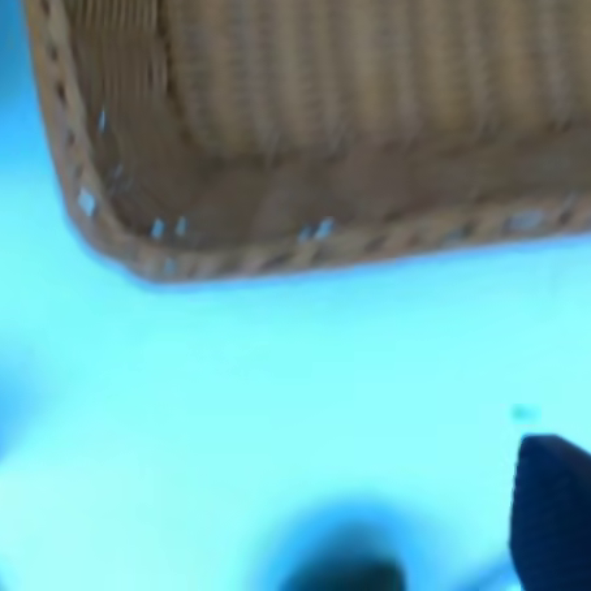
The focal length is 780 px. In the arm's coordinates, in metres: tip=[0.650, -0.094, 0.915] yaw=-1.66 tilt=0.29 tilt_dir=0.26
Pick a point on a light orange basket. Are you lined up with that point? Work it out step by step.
Light orange basket: at (253, 119)
Going straight down, the gripper lands at: (246, 302)
Gap right in the image: about 0.003 m
Gap up in the image: about 0.071 m
Image right, in the arm's axes = (cos(yaw), sin(yaw)) = (cos(-1.66), sin(-1.66)) = (-0.089, -0.996)
Image up, in the arm's axes = (-sin(yaw), cos(yaw)) = (0.996, -0.089)
Move = gap right * image right + gap up * image up = 0.003 * (-0.089, -0.996) + 0.071 * (0.996, -0.089) = (0.070, -0.009) m
Target = tip + move = (0.650, -0.094) + (0.070, -0.009) = (0.720, -0.103) m
Distance to move = sqrt(0.070^2 + (-0.009)^2) = 0.071 m
Lined up (within 0.02 m)? 0.071 >= 0.02, so no
